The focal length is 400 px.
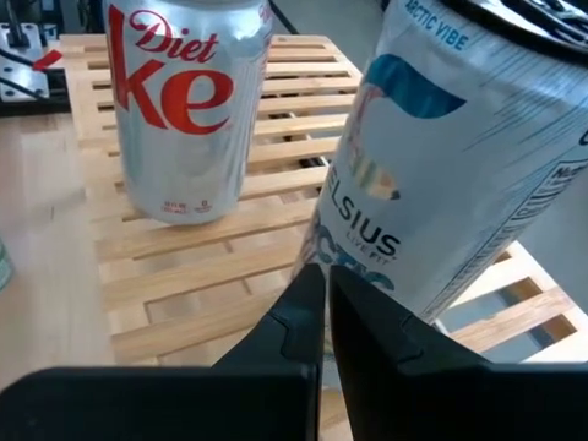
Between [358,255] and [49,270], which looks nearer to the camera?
[358,255]

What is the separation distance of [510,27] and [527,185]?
0.101 feet

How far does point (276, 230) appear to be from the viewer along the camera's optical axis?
0.235 meters

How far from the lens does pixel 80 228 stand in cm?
40.0

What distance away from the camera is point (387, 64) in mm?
77

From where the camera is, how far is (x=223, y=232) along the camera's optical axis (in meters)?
0.221

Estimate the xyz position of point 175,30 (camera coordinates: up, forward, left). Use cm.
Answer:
(6.5, 13.4, 4.0)

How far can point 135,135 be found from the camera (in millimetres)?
172

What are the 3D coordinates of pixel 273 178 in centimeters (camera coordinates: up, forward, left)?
(2.7, 25.9, 1.3)

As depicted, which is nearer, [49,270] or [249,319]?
[249,319]

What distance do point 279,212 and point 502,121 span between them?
17.7 cm

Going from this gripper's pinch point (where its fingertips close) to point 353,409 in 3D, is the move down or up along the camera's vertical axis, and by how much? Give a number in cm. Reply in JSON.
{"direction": "down", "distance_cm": 2.2}

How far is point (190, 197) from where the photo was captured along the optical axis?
19.6 cm

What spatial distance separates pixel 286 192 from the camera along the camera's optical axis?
255mm

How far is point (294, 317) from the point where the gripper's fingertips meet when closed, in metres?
0.037

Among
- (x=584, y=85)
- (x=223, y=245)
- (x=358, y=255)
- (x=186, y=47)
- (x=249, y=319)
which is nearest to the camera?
(x=584, y=85)

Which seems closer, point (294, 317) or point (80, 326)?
point (294, 317)

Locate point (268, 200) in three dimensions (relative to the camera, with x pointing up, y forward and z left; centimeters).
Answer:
(1.3, 24.8, 1.6)

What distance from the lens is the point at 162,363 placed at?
17.1cm

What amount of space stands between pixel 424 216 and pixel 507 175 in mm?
19

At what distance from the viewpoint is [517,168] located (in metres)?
0.075

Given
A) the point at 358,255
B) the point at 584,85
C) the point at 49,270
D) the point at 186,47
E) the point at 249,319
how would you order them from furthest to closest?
the point at 49,270, the point at 249,319, the point at 186,47, the point at 358,255, the point at 584,85

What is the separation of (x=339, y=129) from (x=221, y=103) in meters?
0.173

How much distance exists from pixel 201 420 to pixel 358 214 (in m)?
0.070

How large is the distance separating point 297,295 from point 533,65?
6.0cm

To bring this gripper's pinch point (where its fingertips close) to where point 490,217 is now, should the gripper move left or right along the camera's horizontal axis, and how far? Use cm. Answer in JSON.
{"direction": "right", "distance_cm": 3.1}

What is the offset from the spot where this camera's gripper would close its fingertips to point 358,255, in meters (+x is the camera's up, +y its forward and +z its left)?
(0.008, -0.005, -0.006)
